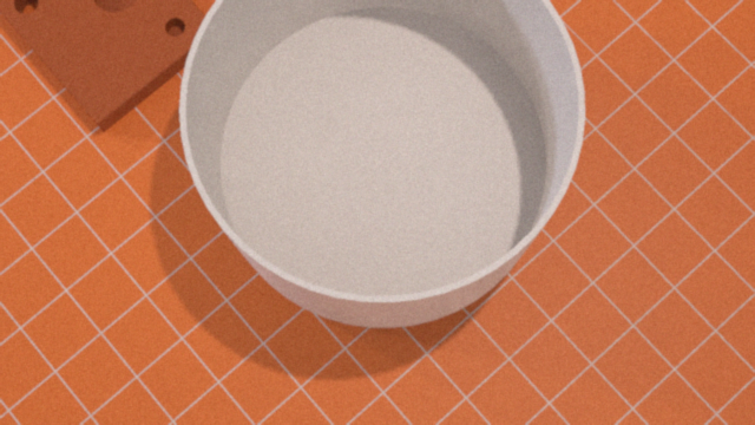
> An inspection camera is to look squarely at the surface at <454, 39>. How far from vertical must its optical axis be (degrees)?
0
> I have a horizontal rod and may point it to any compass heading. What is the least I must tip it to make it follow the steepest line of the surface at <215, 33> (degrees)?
89
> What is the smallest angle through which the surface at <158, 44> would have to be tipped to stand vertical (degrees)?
90
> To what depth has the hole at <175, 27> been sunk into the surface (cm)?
0.7
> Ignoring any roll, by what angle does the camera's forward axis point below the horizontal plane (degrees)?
76
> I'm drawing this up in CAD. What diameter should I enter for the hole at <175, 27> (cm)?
0.8
